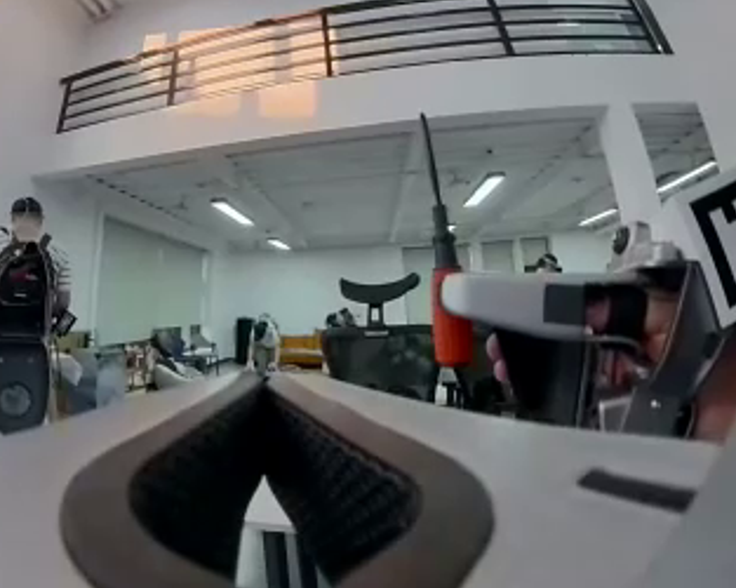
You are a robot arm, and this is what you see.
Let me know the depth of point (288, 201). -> Somewhere near 4.83 meters.
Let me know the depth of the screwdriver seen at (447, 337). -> Somewhere near 0.23 meters.
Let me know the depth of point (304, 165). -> Somewhere near 3.67 meters.
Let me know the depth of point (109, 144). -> Somewhere near 2.52 meters.
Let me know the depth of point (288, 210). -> Somewhere near 5.32 meters.
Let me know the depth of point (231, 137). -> Somewhere near 2.48 meters.
